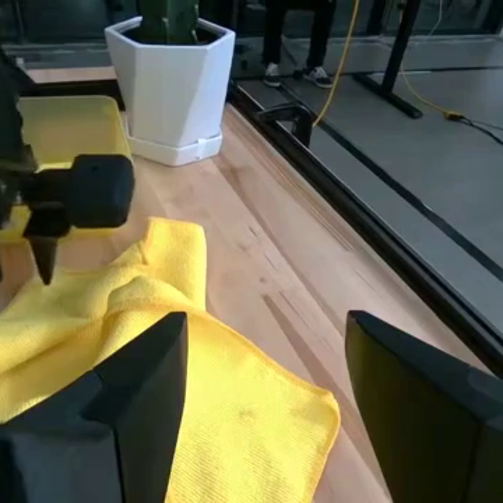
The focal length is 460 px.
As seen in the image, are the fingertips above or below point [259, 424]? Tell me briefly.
The fingertips appear above point [259, 424] in the image.
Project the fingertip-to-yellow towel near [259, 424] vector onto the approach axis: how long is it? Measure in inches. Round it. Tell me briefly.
Looks like 6 inches.
